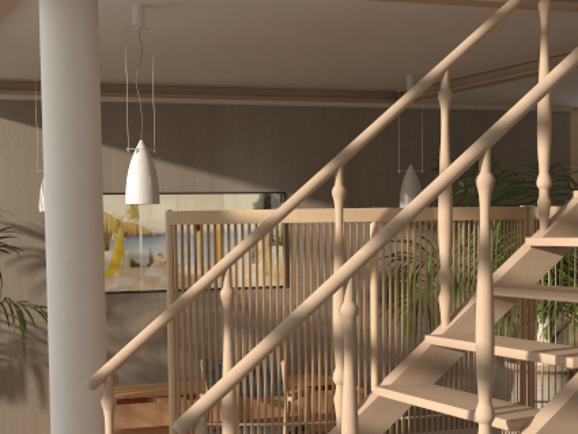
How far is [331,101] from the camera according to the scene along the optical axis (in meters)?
8.12

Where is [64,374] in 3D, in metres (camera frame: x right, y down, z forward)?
(-0.77, 0.54, 4.09)

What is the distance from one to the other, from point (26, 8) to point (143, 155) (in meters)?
0.77

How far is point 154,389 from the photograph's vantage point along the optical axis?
23.8ft

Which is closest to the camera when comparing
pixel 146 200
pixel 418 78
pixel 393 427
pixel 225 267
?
pixel 225 267

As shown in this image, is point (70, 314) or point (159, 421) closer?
point (70, 314)

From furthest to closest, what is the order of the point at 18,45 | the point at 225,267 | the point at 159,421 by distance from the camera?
the point at 159,421, the point at 18,45, the point at 225,267

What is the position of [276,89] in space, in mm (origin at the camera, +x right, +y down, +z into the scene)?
(-83, -824, 7926)

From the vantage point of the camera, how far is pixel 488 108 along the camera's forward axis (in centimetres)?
864

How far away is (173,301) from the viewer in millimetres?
4395

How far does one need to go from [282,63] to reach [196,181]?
132cm

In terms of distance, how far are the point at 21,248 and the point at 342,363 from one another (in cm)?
365

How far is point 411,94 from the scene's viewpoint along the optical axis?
4317 millimetres

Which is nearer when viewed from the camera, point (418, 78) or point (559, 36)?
point (559, 36)

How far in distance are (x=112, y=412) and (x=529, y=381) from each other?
71.8 inches

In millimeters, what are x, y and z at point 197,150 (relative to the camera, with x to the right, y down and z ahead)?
(-588, -426, 7802)

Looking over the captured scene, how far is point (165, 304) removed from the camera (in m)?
7.70

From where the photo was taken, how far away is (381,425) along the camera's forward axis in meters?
4.24

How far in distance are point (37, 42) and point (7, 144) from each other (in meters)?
1.61

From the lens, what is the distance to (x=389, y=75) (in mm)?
7427

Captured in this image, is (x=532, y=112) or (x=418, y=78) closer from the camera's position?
(x=418, y=78)

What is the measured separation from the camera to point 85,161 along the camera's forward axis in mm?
4105

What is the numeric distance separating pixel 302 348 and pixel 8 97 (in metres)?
2.52
